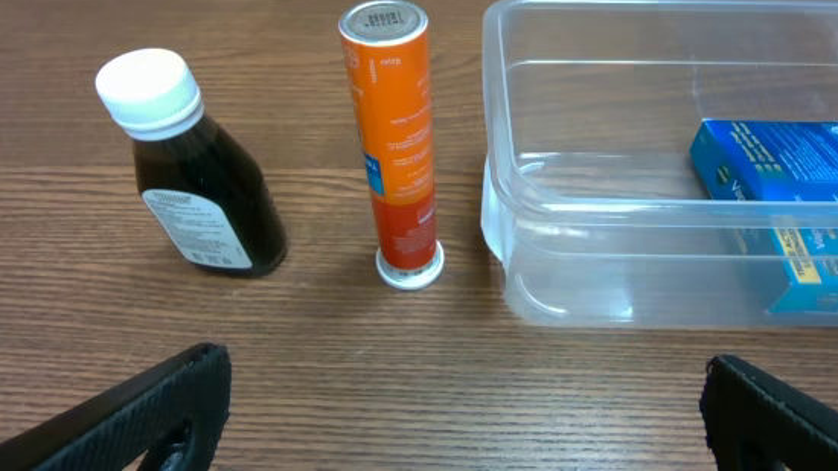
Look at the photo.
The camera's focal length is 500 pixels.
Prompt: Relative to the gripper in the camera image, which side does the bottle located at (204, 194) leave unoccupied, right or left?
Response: Right

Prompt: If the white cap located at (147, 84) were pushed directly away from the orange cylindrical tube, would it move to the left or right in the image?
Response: Left

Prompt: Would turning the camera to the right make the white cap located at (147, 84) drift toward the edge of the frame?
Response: Yes

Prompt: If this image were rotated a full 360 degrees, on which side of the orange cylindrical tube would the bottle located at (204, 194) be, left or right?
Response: Left

